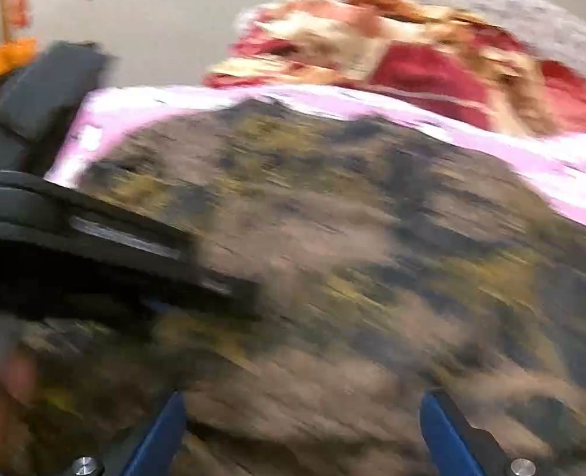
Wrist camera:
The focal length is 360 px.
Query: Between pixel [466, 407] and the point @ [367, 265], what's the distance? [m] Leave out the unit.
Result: 0.097
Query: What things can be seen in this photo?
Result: A camouflage-patterned cloth, a pink and white cloth under it, a red and cream patterned fabric behind, a black object on the left, and blue-edged gripper fingers at the bottom.
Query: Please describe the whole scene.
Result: A large cloth with a brown, dark and yellowish camouflage pattern fills most of the view, lying on a pink and white cloth. Behind it is a bunched fabric in red, orange and cream, and a blurry black object sticks in from the left. The tips of a gripper show along the bottom, and the picture is blurred by motion.
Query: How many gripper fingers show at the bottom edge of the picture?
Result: Two
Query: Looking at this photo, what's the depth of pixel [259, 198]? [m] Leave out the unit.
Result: 0.258
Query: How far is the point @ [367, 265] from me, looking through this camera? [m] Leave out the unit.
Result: 0.202
